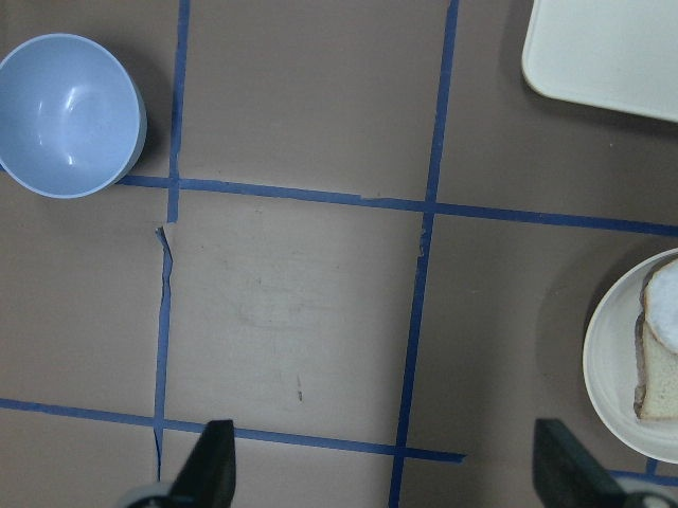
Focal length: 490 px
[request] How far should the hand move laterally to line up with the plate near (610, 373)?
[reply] 234 mm to the right.
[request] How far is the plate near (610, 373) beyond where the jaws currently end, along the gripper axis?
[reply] 288 mm.
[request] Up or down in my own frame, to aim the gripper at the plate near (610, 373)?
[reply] Down.
